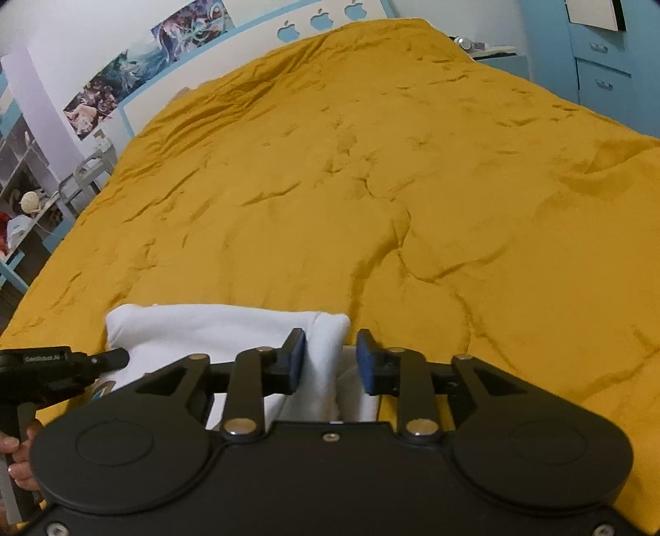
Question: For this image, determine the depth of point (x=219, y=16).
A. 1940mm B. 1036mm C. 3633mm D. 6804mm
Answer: B

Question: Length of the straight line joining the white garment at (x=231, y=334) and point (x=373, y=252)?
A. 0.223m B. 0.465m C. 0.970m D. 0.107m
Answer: D

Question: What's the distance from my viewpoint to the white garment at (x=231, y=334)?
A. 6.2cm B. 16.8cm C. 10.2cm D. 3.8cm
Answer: B

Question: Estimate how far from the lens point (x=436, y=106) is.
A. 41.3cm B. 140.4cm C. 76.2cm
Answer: A

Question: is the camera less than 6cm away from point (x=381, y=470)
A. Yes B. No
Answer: A

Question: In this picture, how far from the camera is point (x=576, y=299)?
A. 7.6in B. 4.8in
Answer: B

